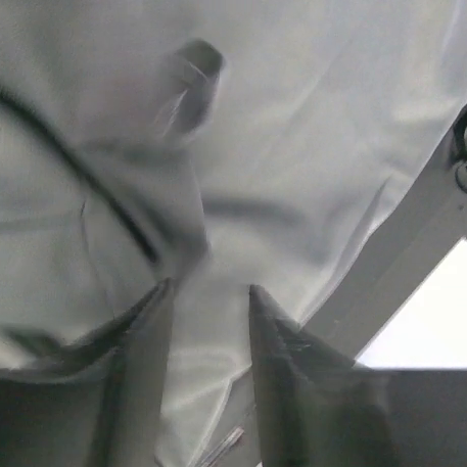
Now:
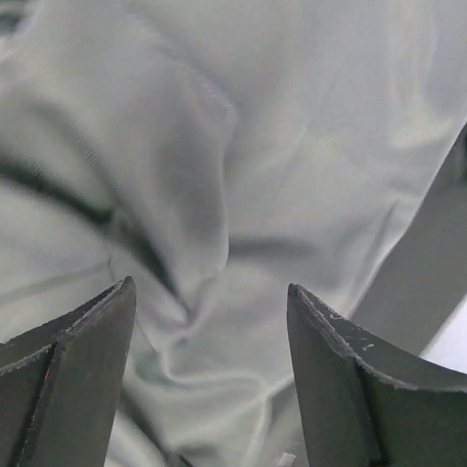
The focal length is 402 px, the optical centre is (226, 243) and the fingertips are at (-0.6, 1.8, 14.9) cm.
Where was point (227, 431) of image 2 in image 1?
[184, 408]
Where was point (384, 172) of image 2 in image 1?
[382, 145]
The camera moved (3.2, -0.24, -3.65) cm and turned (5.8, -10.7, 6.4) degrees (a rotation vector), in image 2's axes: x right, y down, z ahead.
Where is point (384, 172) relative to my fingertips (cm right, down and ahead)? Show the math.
Same point in image 1: (382, 145)
Lens distortion: small
With the camera's turn undone = (382, 145) rotated by (-5.8, 10.7, -6.4) degrees = (460, 158)
Disparity in x = 460 − 384 = 76 px
Pixels from centre = 460 − 226 = 234 px
Depth = (focal length × move right − pixels from centre × move ahead) ÷ disparity = (402 × 3.2 − 234 × (-3.65)) ÷ 76 = (1286.4 − (-854.1)) ÷ 76 = 2140.5 ÷ 76 = 28.2 cm
Right of the camera ≈ 11.2 cm
Down from the camera ≈ -5.1 cm
From the fingertips = (right, down, depth) − fingertips = (11.2, -5.1, 28.2) − (-0.6, 1.8, 14.9) = (11.8, -6.9, 13.3) cm
Between the fingers? no
